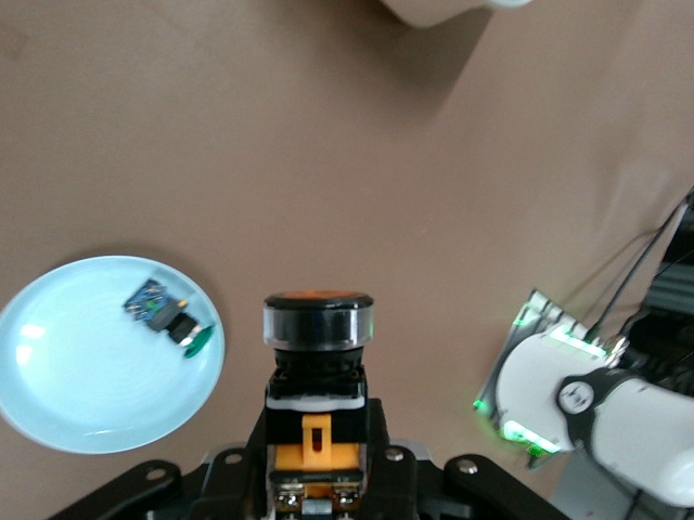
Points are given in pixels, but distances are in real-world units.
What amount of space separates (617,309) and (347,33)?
61.0cm

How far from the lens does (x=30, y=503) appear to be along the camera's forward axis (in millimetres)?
379

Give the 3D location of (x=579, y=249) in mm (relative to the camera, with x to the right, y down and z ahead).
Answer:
(349, -23, 638)

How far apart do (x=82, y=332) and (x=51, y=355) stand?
0.03 metres

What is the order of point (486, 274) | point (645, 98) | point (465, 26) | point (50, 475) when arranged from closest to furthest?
point (50, 475), point (465, 26), point (486, 274), point (645, 98)

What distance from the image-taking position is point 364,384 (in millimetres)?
126

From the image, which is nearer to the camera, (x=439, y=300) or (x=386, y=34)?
(x=386, y=34)

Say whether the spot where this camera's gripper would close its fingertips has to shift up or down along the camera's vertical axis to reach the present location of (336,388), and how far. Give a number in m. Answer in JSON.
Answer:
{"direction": "up", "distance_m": 0.027}

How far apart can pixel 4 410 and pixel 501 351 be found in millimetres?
564

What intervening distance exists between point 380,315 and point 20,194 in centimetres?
36.8

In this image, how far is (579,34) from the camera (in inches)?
22.61

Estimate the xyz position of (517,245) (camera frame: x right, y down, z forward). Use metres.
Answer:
(0.232, -0.027, 0.582)

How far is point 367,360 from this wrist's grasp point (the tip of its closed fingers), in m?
0.35

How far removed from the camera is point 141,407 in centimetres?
40.3

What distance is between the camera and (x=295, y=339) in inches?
4.81

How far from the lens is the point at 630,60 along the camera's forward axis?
623 mm

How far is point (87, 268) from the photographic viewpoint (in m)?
0.36

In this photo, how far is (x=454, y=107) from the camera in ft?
1.67

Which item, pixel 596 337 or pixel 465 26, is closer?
pixel 465 26

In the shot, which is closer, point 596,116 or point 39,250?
point 39,250

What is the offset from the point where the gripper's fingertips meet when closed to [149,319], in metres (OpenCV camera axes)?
(-0.169, -0.014, 0.207)

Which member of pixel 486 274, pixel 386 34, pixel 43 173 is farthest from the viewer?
pixel 486 274

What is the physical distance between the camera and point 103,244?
1.228 ft

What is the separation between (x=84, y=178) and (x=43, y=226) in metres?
0.05

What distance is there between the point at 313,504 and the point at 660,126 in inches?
32.05

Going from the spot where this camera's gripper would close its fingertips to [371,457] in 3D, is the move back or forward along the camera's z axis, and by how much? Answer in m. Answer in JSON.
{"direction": "back", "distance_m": 0.045}

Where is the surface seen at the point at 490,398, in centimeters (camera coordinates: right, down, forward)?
(20.2, 19.3, 60.5)
